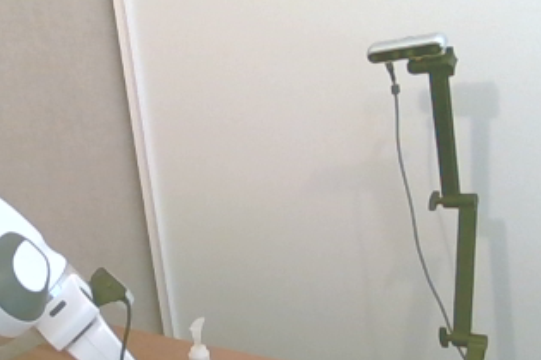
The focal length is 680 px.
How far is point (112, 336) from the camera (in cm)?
73.8
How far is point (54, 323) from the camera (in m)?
0.739
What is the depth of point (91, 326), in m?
0.741
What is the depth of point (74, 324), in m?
0.727
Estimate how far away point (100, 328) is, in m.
0.737
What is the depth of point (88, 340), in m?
0.734
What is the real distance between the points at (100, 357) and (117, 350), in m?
0.020
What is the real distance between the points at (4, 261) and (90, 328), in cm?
13.3
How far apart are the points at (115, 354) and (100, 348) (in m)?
0.018
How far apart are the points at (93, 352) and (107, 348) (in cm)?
1.5
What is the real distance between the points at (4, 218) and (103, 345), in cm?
17.4
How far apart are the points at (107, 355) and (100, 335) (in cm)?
2.4
